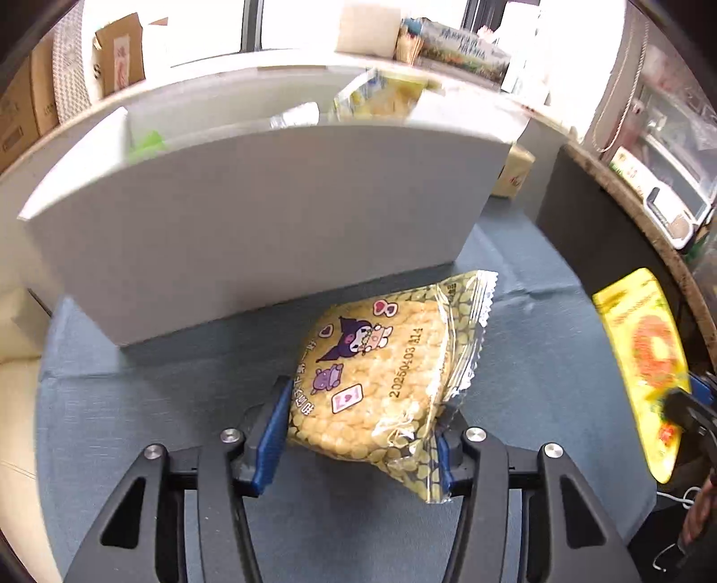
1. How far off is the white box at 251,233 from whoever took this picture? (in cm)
12.6 centimetres
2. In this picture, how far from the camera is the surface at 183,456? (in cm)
6.8 centimetres
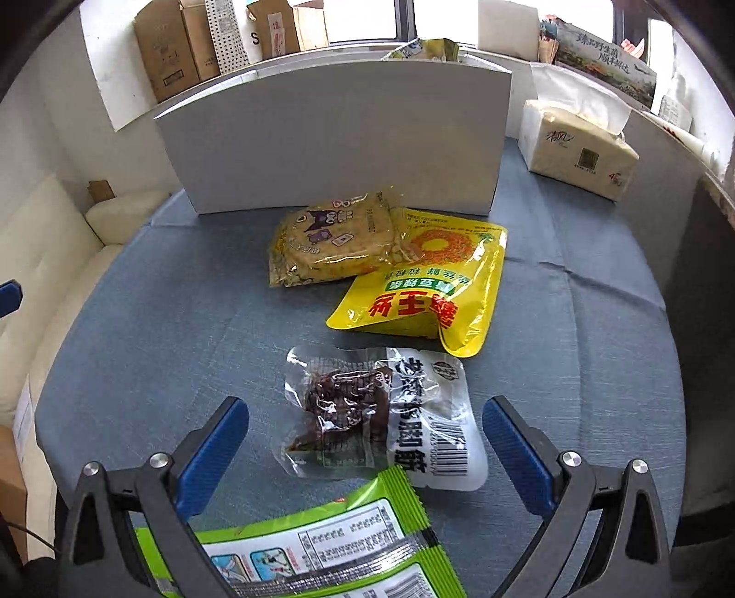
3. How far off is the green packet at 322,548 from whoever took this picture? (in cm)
8.3 centimetres
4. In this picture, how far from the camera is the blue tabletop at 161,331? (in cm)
16.8 centimetres
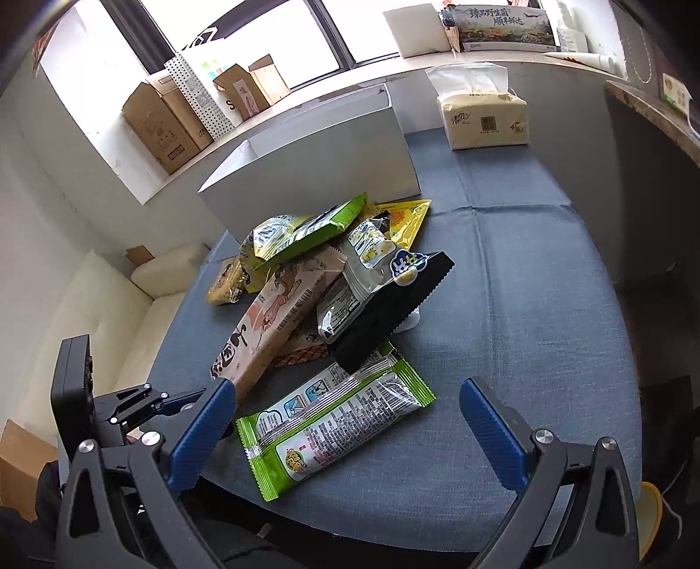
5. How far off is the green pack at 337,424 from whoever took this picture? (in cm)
17.5 centimetres
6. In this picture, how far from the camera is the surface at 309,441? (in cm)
17.4 centimetres
